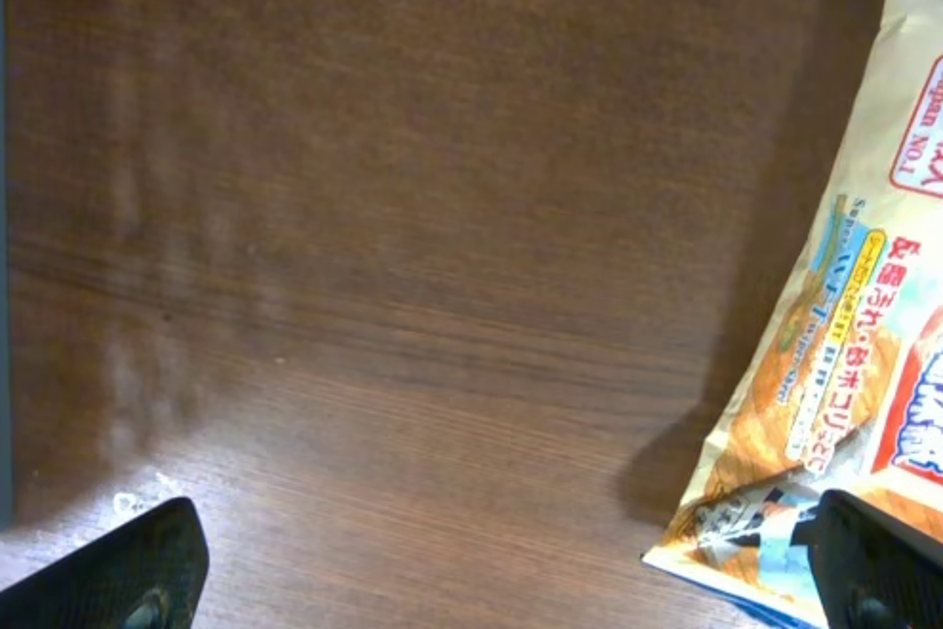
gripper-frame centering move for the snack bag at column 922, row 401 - Right: 13.0 cm, down: 3.8 cm.
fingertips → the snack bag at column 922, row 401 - 16.3 cm.
